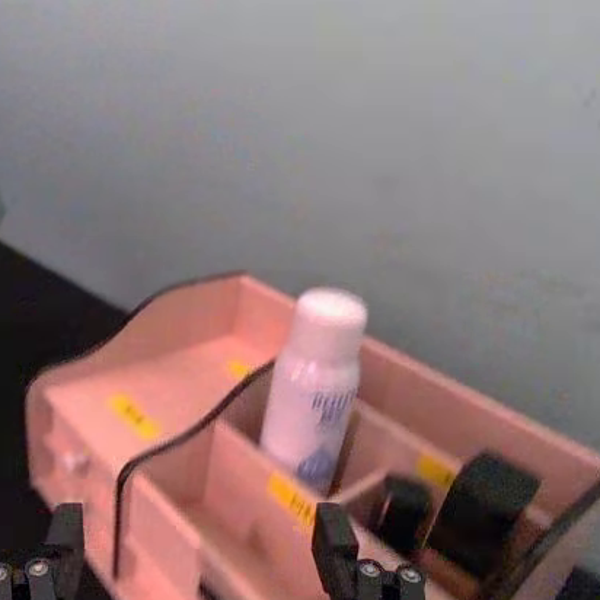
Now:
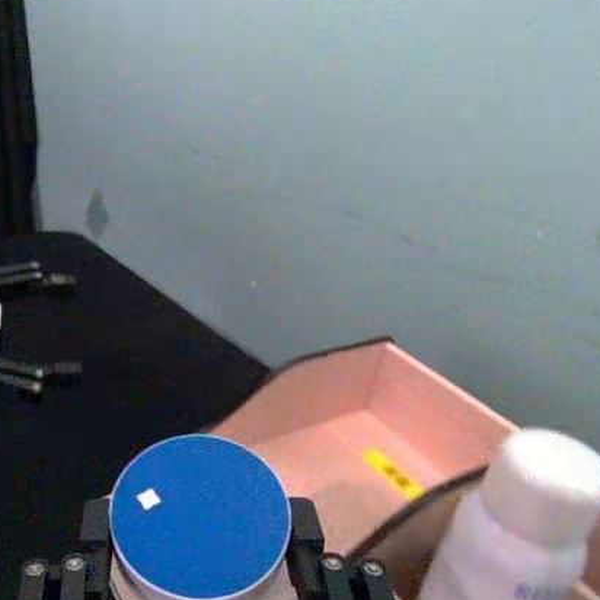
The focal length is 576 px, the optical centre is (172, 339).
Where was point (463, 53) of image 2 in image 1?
[283, 47]
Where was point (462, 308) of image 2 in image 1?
[302, 251]
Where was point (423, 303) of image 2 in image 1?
[273, 252]
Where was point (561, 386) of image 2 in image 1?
[375, 303]
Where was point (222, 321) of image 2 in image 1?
[115, 293]
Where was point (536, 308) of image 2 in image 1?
[352, 243]
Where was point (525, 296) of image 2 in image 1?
[343, 235]
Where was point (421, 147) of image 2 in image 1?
[261, 123]
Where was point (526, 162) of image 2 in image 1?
[334, 129]
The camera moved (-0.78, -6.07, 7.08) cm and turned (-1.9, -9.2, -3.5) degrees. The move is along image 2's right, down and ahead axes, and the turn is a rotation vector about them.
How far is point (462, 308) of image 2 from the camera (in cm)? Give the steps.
In image 1: (302, 251)
Lens distortion: small
Without the rotation = (302, 251) rotated by (1.9, 9.2, 3.5) degrees = (411, 238)
Shift in y = 238 - 308 = -70 px
Pixels from centre = 238 - 339 = -101 px
Depth = (focal length × move down - pixels from centre × move ahead) / shift = (576 × (-6.07) - (-101) × 7.08) / (-70) = (-3496.32 - (-715.08)) / (-70) = -2781.24 / (-70) = 39.7 cm
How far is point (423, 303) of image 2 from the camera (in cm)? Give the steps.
In image 1: (273, 252)
Lens distortion: small
Without the rotation = (273, 252) rotated by (1.9, 9.2, 3.5) degrees = (379, 238)
Shift in y = 238 - 303 = -65 px
Pixels from centre = 238 - 339 = -101 px
Depth = (focal length × move down - pixels from centre × move ahead) / shift = (576 × (-6.07) - (-101) × 7.08) / (-65) = (-3496.32 - (-715.08)) / (-65) = -2781.24 / (-65) = 42.8 cm
